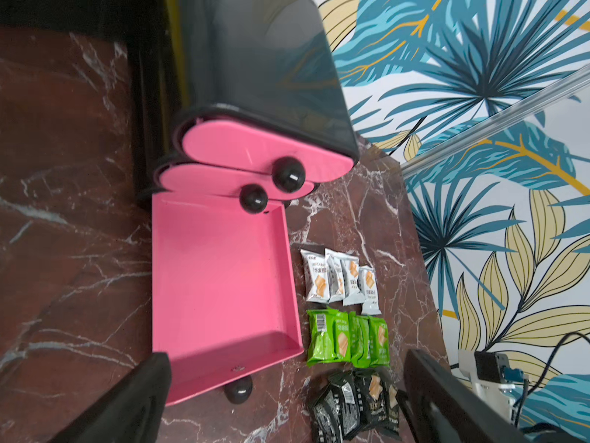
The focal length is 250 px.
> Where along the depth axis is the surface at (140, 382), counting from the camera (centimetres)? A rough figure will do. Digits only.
8
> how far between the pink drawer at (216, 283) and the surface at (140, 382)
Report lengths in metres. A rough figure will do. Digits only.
0.23
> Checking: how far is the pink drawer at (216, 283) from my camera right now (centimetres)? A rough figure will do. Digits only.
29
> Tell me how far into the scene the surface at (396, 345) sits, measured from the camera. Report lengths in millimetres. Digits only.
522
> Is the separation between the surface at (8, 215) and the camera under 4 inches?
no
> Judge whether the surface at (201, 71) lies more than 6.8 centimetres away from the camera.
yes
